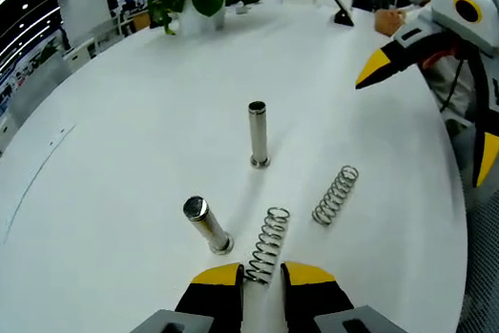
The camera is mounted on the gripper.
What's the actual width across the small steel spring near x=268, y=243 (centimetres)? roughly 1.6 cm
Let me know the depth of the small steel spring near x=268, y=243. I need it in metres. roughly 0.133 m
